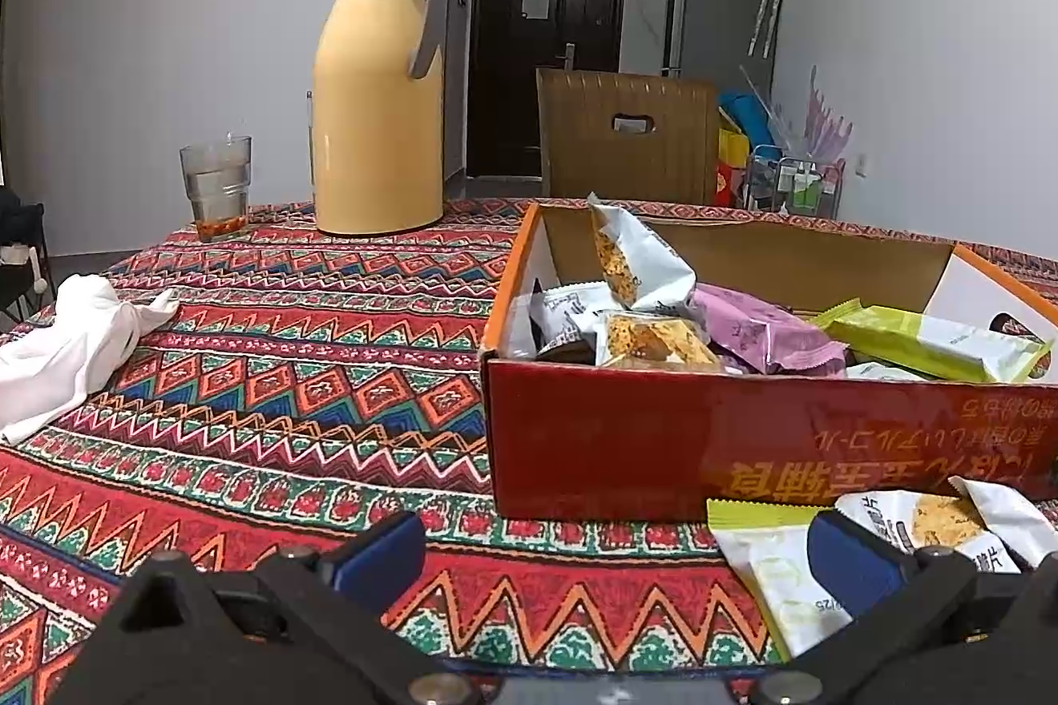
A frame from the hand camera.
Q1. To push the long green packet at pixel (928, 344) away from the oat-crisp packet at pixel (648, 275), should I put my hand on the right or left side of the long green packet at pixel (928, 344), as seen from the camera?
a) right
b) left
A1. b

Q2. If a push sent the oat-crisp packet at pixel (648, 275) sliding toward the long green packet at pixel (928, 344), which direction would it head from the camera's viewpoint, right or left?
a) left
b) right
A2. b

